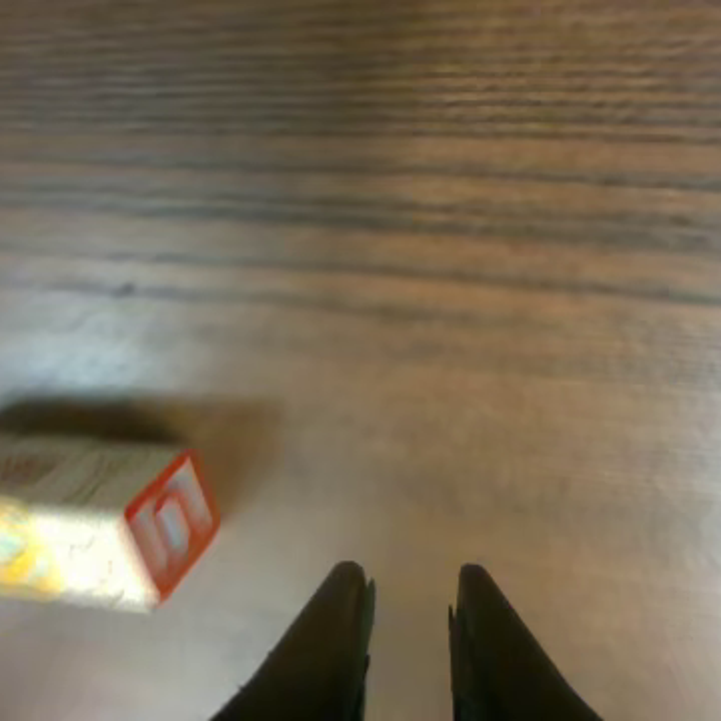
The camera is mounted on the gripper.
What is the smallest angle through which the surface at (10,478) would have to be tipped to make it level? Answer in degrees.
90
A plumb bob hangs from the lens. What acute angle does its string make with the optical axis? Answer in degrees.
35
